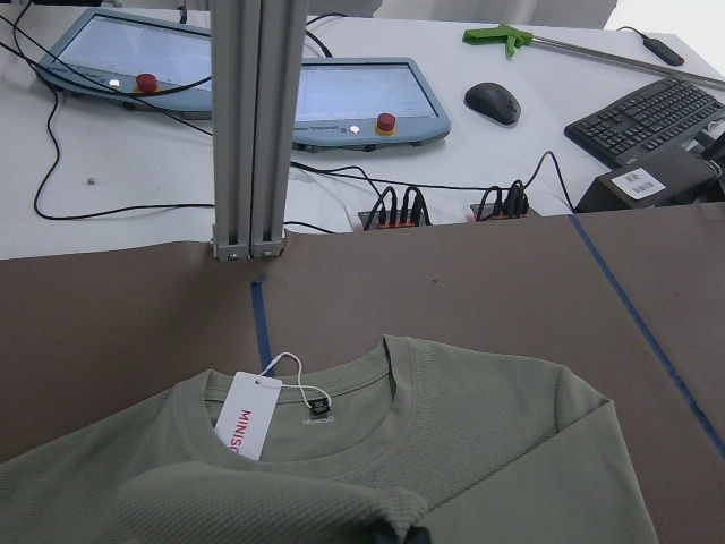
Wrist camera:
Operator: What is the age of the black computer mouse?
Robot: The photo cannot show its age.
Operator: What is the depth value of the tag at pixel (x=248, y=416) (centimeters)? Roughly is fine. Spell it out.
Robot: Forty-three centimetres.
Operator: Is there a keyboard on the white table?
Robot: Yes, there is a black keyboard.
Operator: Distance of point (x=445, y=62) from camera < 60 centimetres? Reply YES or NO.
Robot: NO.
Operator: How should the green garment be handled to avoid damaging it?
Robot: Grip the fabric gently, without pulling hard.
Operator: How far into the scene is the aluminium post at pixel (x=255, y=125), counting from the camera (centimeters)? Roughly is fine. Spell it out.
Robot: Forty-two centimetres.
